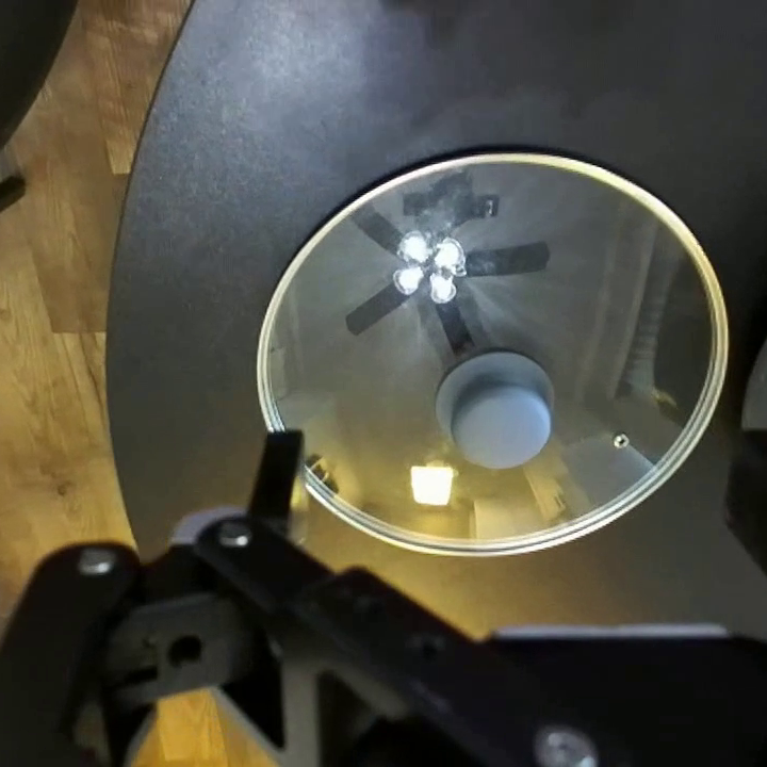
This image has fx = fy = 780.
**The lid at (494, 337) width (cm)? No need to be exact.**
26 cm.

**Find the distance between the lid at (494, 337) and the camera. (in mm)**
436 mm.

